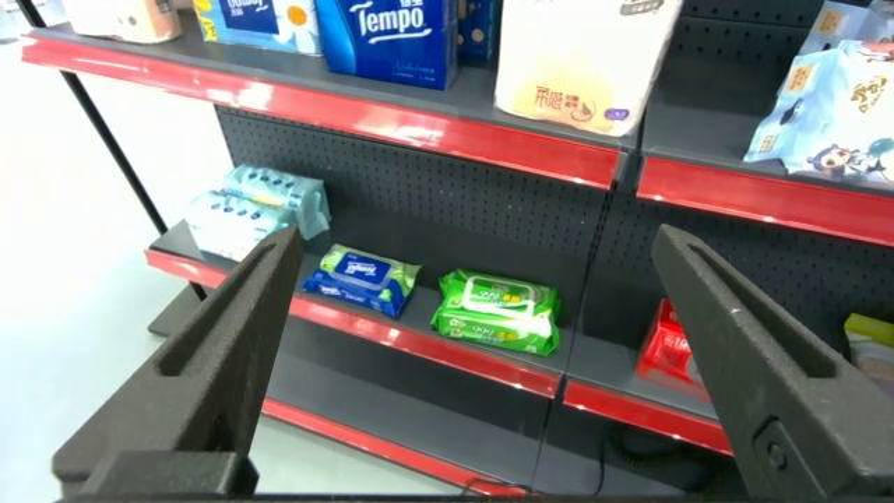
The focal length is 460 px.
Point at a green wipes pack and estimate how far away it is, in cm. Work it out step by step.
Pixel: (497, 310)
Edge pixels: (442, 300), (554, 323)
Size in pixels = √((554 - 442)² + (323 - 300)²) = 114 px
Real size ≈ 17.4 cm
Distance = focal length × real size / size in pixels = 460 × 17.4 / 114 = 70.2 cm
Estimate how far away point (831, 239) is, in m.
0.676
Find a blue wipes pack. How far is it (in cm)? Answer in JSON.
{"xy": [361, 274], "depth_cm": 76.6}
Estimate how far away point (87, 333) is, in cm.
132.3
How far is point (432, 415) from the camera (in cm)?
99.9
